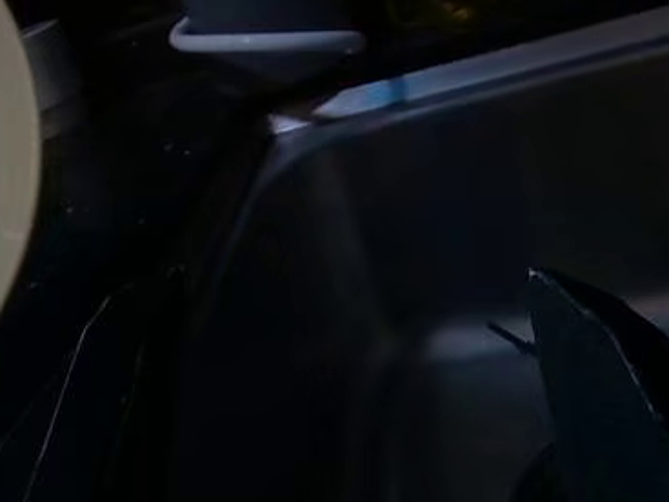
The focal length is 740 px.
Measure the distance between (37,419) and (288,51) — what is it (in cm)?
39.4

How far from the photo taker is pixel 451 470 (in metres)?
0.452

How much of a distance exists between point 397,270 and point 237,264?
5.91 inches

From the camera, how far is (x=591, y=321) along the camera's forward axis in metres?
0.092

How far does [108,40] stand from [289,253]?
0.920 feet

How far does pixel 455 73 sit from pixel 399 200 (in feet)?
0.294

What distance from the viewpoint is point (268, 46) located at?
0.432 m

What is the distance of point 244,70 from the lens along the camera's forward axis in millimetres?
470

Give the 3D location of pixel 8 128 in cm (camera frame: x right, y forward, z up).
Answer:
(-9.7, 21.2, 3.6)

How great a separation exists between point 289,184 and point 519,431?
204mm

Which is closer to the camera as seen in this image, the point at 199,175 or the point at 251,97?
the point at 199,175

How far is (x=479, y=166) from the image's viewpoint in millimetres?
474

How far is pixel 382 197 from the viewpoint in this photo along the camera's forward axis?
48.4 cm

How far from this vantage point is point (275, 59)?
457mm

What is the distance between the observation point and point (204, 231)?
378 mm

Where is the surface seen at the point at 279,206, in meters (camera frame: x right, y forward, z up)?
(-0.034, 0.447, 0.028)

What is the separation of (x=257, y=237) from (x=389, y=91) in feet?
0.466

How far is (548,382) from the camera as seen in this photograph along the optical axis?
0.106 metres

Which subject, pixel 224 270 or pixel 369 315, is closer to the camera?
pixel 224 270

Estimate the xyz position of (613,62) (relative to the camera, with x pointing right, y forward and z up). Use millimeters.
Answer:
(166, 440, 113)

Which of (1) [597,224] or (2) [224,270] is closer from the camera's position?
(2) [224,270]
